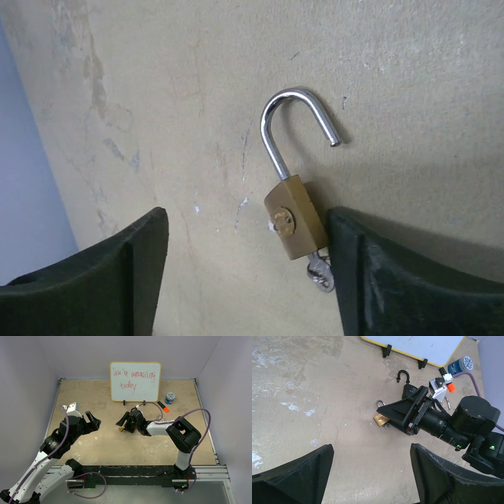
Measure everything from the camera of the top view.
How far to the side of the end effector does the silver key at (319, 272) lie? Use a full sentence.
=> Laterally, the silver key at (319, 272) lies away from the gripper tips by 1.3 in to the right.
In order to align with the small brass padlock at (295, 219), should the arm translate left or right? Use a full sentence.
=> Relative to the gripper, the small brass padlock at (295, 219) is on the right.
